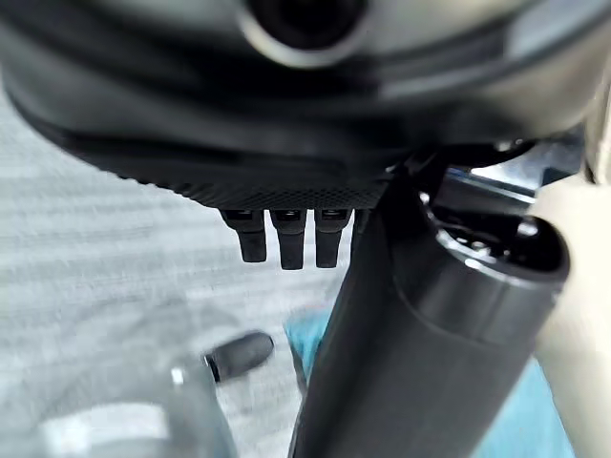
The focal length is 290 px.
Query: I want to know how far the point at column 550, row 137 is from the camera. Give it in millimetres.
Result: 57 mm
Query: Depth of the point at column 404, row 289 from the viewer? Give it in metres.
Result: 0.057 m
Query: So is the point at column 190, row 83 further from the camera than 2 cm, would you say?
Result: yes
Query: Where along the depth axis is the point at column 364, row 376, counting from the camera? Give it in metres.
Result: 0.068 m
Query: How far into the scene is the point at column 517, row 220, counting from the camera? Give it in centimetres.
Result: 6.1 cm
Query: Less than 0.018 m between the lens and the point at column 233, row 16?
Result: no
